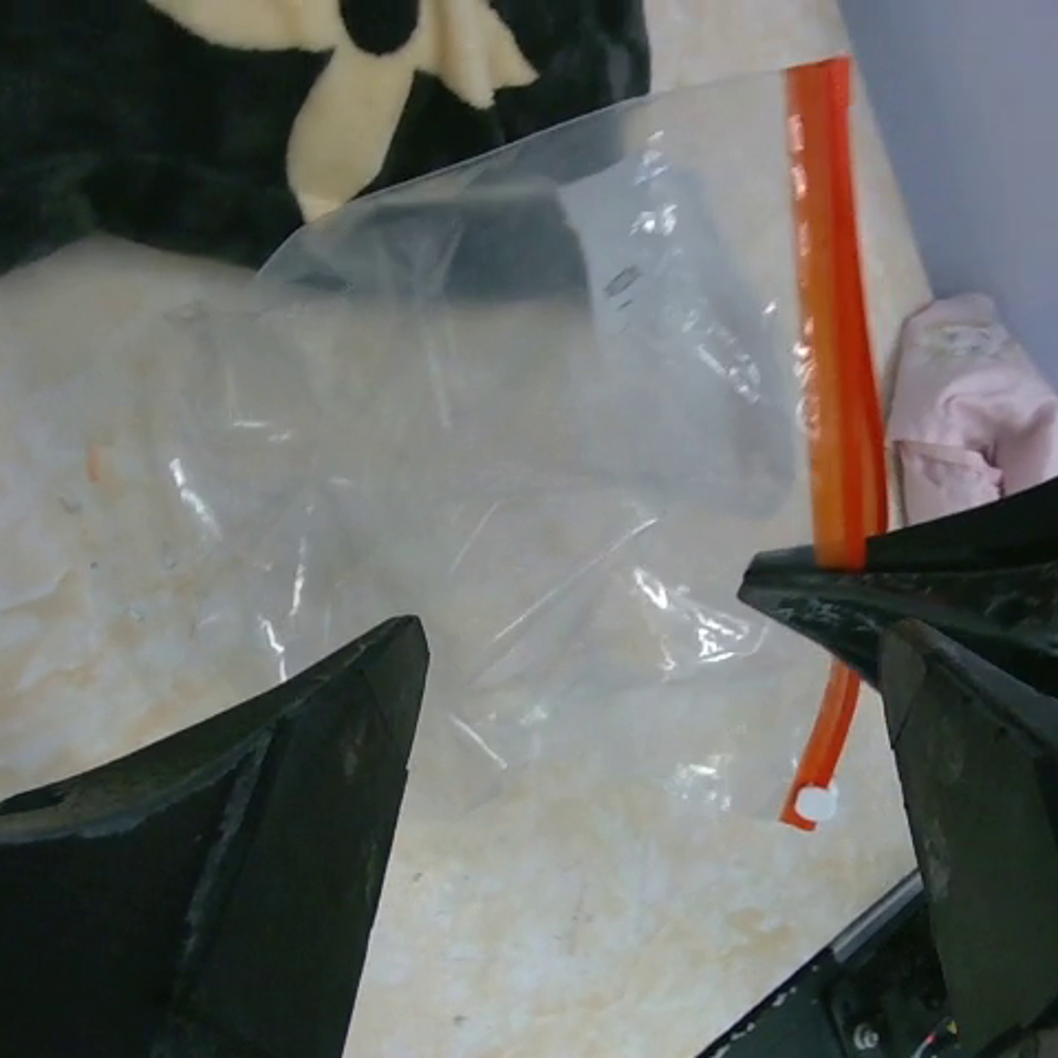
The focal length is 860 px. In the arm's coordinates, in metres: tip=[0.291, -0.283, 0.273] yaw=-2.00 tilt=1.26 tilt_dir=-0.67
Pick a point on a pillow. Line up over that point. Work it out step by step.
Pillow: pixel (192, 126)
Spot straight below the gripper: (284, 733)
Gap right in the image ≈ -0.079 m
Gap up in the image ≈ 0.185 m
Image right, in the arm's axes = (cos(yaw), sin(yaw)) = (cos(-2.00), sin(-2.00)) = (-0.416, -0.909)
Image up, in the arm's axes = (-sin(yaw), cos(yaw)) = (0.909, -0.416)
Move = gap right × image right + gap up × image up = -0.079 × (-0.416, -0.909) + 0.185 × (0.909, -0.416) = (0.201, -0.005) m
New position = tip + move = (0.291, -0.283) + (0.201, -0.005) = (0.492, -0.288) m
Distance to move = √(0.201² + (-0.005)²) = 0.201 m
Lined up already (within 0.02 m)? 0.201 ≥ 0.02, so no
